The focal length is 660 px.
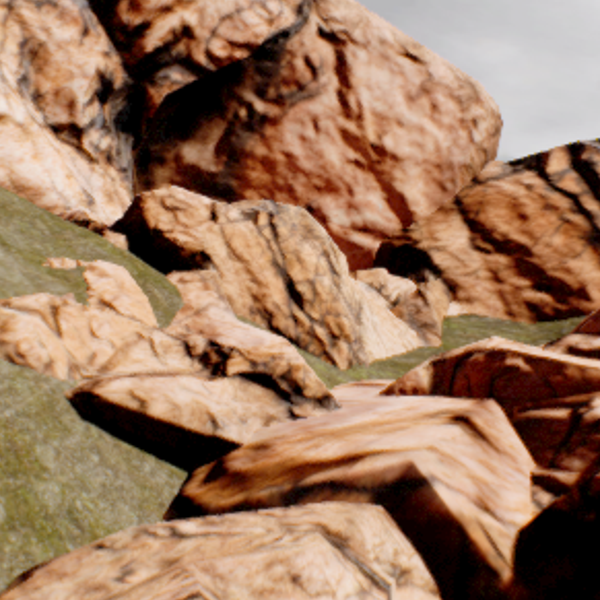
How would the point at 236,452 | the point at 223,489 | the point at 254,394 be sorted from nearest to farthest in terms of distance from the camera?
the point at 223,489
the point at 236,452
the point at 254,394

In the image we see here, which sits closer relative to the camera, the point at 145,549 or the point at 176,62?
the point at 145,549

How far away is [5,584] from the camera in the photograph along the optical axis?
8.83 metres

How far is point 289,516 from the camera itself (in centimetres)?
960

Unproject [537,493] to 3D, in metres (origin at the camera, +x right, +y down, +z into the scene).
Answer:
(3.83, 3.03, 11.10)

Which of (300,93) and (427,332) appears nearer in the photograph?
(427,332)

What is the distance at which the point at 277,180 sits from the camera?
111 feet

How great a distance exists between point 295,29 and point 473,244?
1473cm

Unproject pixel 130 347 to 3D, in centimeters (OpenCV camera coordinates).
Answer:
(-361, 91, 1448)

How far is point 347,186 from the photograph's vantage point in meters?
34.9

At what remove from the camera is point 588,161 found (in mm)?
36375

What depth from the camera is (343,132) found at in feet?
114

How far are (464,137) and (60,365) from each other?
31316mm

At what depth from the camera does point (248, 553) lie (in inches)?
315

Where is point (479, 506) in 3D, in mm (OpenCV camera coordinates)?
(2582, 2872, 9913)

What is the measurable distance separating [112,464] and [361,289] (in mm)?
16489

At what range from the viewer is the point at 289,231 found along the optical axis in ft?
75.1

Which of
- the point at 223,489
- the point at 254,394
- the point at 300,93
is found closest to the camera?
the point at 223,489

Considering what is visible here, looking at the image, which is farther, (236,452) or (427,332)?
(427,332)

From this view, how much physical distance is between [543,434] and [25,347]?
979 centimetres

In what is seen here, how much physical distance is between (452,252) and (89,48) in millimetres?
20133

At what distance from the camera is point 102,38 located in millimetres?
28102

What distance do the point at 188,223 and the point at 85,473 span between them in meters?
12.0
